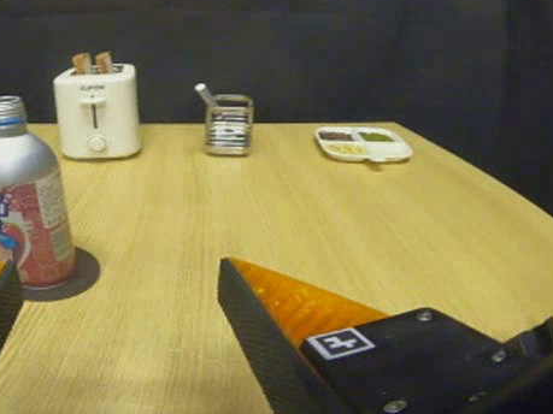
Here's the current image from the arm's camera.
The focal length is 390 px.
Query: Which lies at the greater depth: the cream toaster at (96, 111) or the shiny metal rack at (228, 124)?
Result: The shiny metal rack lies farther out.
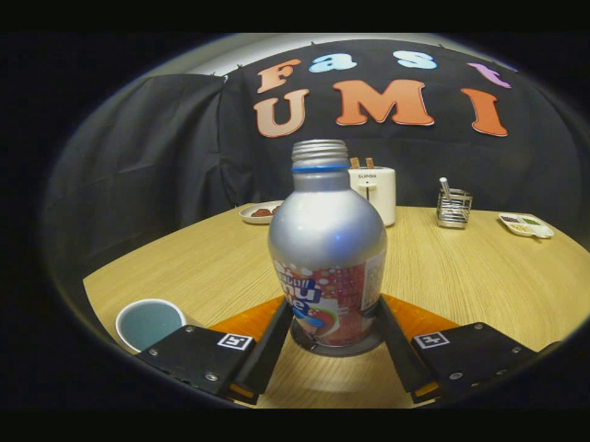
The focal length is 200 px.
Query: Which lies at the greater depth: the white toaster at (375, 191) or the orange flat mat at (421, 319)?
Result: The white toaster lies farther out.
